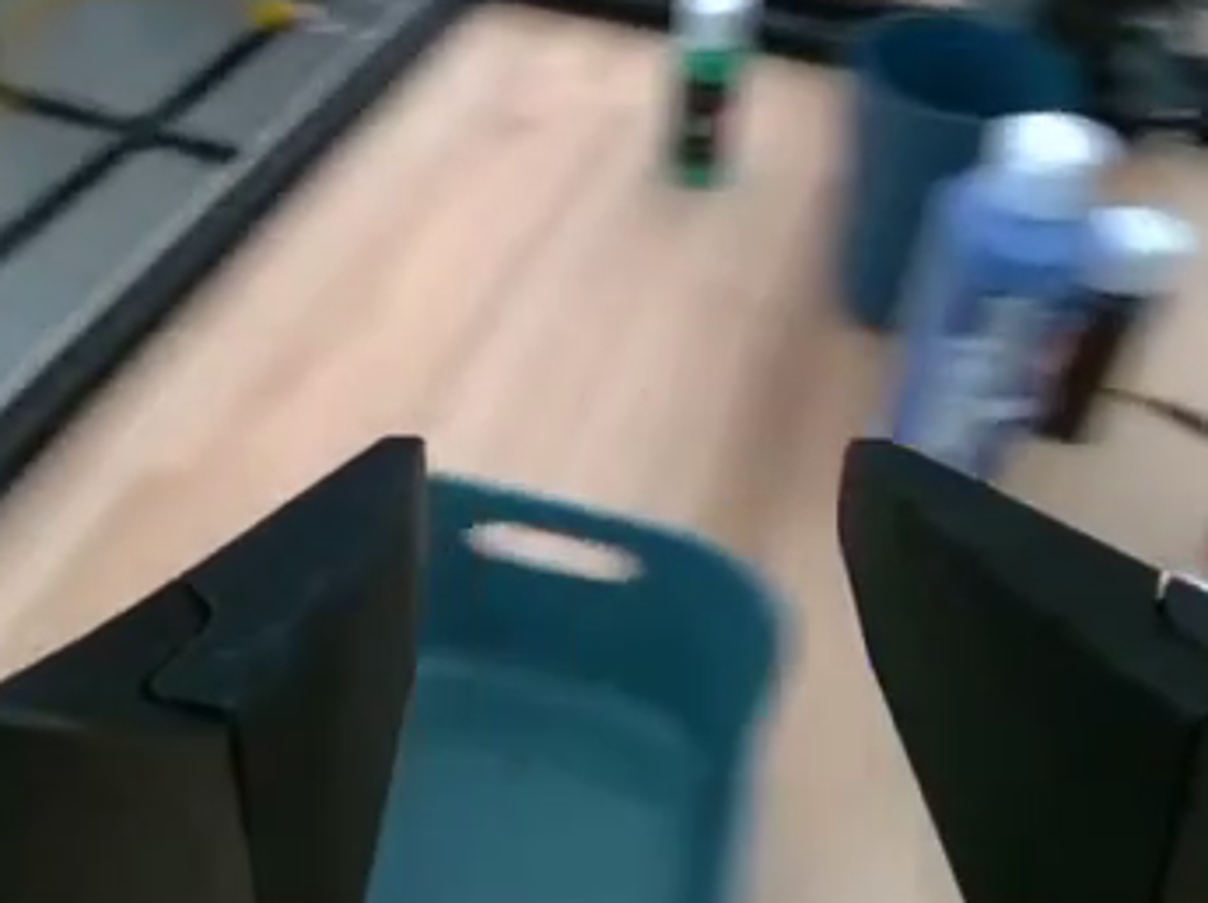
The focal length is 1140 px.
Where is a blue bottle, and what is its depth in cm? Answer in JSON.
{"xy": [992, 285], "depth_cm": 34.6}
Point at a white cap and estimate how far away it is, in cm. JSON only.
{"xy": [1045, 152], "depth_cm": 33.1}
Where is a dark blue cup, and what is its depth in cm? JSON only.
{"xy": [954, 68], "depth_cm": 47.3}
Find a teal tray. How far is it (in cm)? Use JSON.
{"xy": [572, 782], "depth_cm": 34.7}
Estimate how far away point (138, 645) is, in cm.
6.7
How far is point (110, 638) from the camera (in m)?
0.068
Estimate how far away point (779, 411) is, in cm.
46.9
